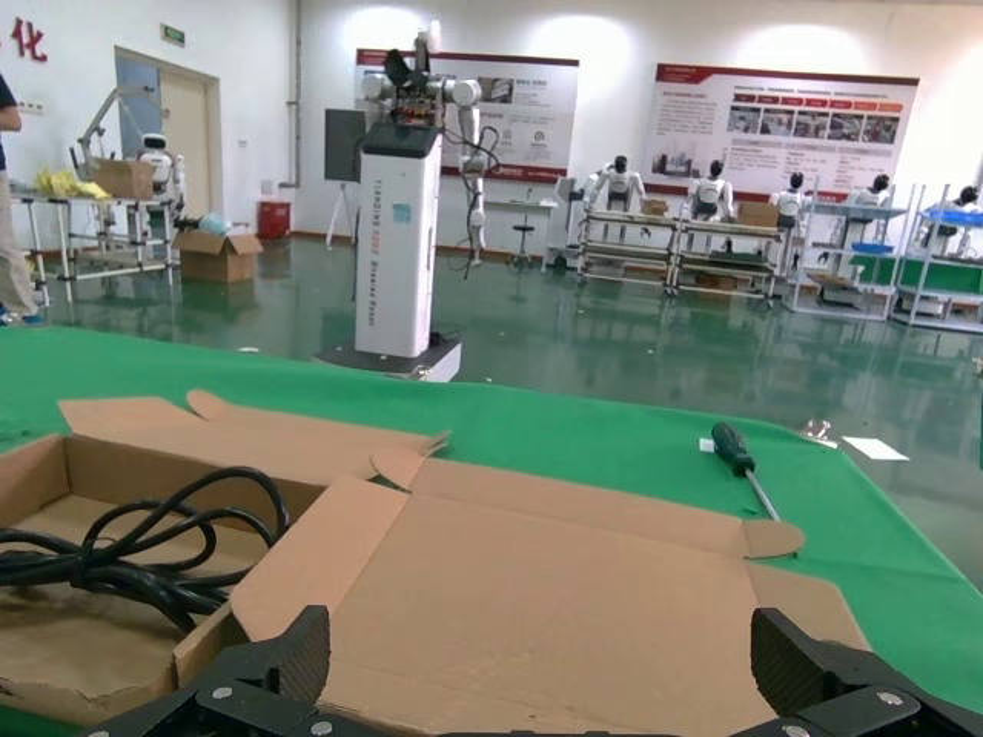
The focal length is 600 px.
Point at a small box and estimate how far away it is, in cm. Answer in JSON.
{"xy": [756, 214], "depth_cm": 617.8}
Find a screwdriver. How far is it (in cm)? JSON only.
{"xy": [728, 444], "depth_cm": 66.0}
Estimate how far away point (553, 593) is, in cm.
34.5
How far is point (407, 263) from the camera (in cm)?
252.8
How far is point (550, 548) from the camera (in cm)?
38.2
